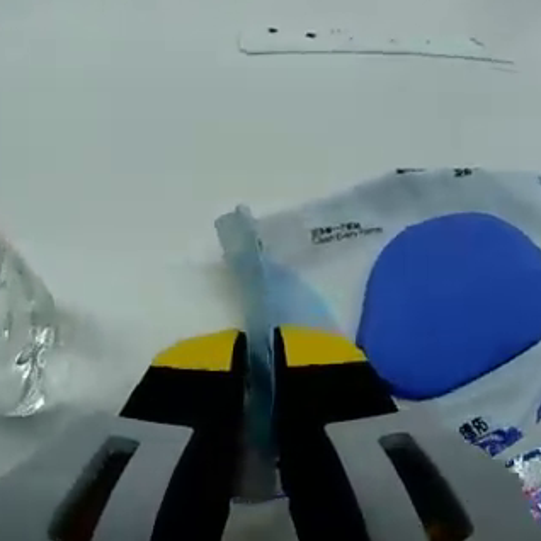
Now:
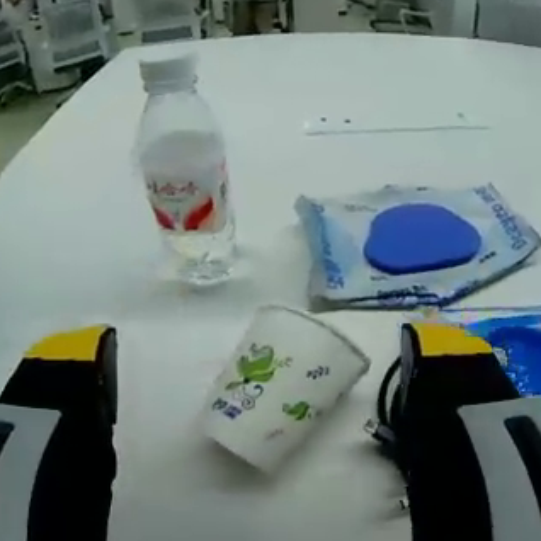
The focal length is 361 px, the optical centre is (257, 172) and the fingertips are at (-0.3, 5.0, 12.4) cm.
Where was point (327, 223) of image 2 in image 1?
[273, 281]
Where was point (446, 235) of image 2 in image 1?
[517, 284]
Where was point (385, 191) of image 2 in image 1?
[396, 183]
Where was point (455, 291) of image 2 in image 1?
[536, 410]
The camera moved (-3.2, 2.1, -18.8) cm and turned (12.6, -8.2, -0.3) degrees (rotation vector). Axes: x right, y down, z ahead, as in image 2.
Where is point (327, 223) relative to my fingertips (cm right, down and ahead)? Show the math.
Same point in image 1: (273, 281)
Lens distortion: small
With the camera's turn undone = (273, 281) rotated by (-12.6, 8.2, 0.3) degrees = (329, 379)
Parallax in y = 379 - 223 = 156 px
Pixels from centre = 379 - 172 = 207 px
Depth = (focal length · move down - pixels from centre · move ahead) / parallax = (361 · 2.1 - 207 · (-18.8)) / 156 = (758.1 - (-3891.6)) / 156 = 4649.7 / 156 = 29.8 cm
Right of the camera ≈ 5.9 cm
Down from the camera ≈ 4.3 cm
From the fingertips = (right, down, depth) - fingertips = (5.9, 4.3, 29.8) - (-0.3, 5.0, 12.4) = (6.2, -0.7, 17.4) cm
Would closing now pinch that exact spot? no
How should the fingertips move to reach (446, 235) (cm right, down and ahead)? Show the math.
Same point in image 1: (517, 284)
Lens distortion: too large to triangulate
Depth by eye ≈ 28.2 cm
Right of the camera ≈ 16.6 cm
Down from the camera ≈ 5.6 cm
From the fingertips = (right, down, depth) - fingertips = (16.6, 5.6, 28.2) - (-0.3, 5.0, 12.4) = (16.9, 0.6, 15.8) cm
Would closing now pinch that exact spot? no
